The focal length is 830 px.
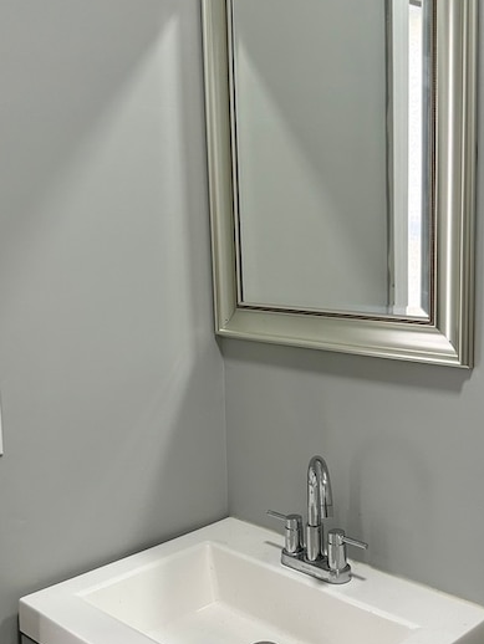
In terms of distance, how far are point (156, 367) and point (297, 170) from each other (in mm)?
418

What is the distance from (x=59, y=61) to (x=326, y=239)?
495 millimetres

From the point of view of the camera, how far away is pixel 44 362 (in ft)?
4.30

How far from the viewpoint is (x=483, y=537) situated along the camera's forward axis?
3.85 feet

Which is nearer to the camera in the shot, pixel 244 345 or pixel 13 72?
pixel 13 72

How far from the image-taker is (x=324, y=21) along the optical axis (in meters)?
1.30

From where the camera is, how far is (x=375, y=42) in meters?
1.23

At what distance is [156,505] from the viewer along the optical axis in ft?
4.86

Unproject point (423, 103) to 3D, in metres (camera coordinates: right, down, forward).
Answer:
(0.26, -0.31, 1.16)

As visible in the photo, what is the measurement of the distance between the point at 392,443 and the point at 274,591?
0.32 meters

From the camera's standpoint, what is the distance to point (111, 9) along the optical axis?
1345 mm

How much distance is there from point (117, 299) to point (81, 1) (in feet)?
1.53

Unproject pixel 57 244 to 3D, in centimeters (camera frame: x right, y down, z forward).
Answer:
(-29, -12, 131)

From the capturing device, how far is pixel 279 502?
148cm

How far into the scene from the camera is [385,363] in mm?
1272

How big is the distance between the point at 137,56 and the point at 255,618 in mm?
957

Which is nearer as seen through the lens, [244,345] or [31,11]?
[31,11]

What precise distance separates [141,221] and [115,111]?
18 cm

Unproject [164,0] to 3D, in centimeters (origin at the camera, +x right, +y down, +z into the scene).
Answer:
(-13, -54, 142)

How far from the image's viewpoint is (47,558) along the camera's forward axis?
1339mm
